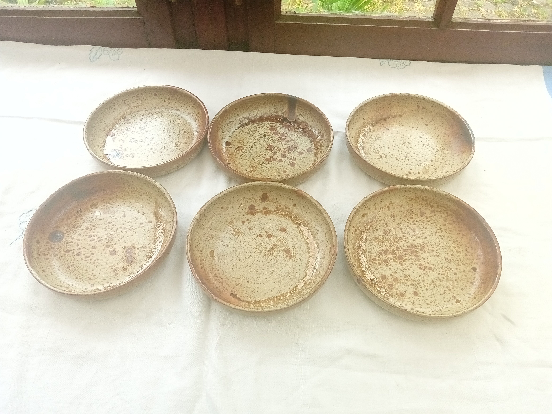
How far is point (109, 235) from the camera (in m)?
0.599
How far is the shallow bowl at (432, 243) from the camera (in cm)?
60.5
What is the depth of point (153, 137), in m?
0.722
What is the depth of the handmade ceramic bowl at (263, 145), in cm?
73.0
